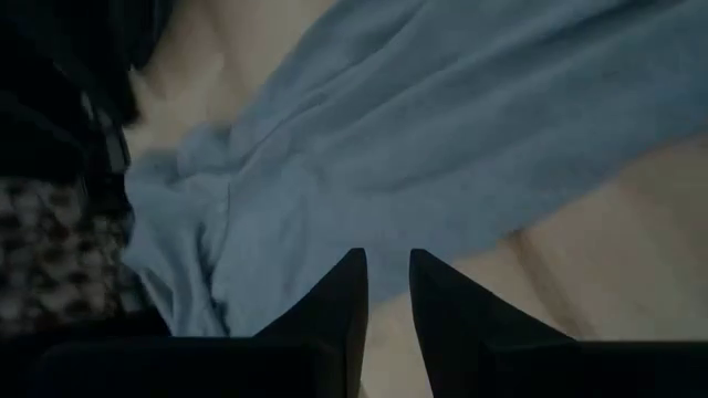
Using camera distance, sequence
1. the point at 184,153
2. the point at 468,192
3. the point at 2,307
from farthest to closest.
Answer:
the point at 2,307 → the point at 184,153 → the point at 468,192

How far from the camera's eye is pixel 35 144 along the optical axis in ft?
6.484

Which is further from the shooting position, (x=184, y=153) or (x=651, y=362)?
(x=184, y=153)

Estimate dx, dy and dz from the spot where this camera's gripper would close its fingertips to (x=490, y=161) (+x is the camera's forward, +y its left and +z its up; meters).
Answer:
(0.078, -0.060, 0.039)

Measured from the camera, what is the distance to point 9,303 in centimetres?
155.2

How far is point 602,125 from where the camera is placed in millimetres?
158

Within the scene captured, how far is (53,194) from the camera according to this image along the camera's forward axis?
6.232 feet

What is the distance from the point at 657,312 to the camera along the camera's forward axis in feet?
0.498

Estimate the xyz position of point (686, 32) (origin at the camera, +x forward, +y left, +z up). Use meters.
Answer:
(0.140, -0.130, 0.066)

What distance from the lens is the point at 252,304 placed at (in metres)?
0.300

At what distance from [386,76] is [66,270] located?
220.3 cm

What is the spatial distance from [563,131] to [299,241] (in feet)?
0.606

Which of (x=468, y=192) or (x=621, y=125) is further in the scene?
(x=468, y=192)

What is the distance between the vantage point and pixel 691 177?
14.6 cm

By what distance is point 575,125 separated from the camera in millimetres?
164

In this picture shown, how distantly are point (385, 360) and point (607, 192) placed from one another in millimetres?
158

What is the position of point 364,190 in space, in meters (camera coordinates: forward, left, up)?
(0.233, -0.006, 0.007)

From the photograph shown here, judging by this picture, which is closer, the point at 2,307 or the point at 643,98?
the point at 643,98

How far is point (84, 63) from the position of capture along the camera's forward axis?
0.493ft

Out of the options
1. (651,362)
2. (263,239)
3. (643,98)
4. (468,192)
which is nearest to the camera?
(651,362)

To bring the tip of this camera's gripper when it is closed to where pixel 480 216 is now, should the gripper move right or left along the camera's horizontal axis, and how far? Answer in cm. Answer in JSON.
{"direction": "right", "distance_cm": 5.6}

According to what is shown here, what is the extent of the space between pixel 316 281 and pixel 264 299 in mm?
60

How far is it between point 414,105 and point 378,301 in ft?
0.406

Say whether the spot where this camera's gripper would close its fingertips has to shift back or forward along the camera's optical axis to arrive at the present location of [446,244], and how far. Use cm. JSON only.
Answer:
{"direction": "forward", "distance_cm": 9.5}

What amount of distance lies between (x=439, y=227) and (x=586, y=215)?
0.072 metres

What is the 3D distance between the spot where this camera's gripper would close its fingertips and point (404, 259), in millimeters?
113

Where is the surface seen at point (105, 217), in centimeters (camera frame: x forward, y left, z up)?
(38.7, 27.2, -1.8)
